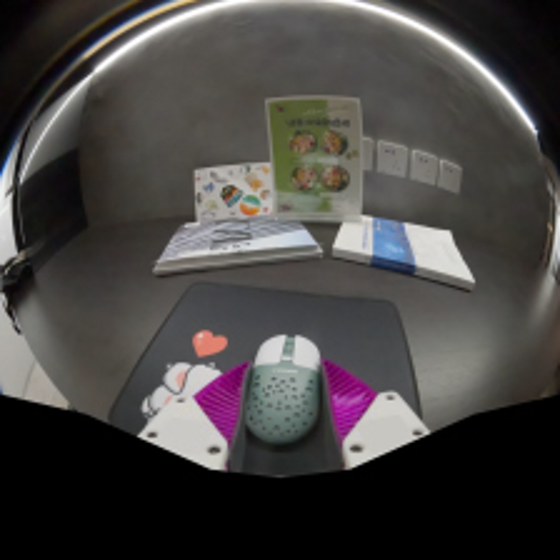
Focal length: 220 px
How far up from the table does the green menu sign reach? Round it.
about 12 in

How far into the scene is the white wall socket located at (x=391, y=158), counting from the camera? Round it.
about 18 in

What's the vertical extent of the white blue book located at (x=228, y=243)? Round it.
about 1 in

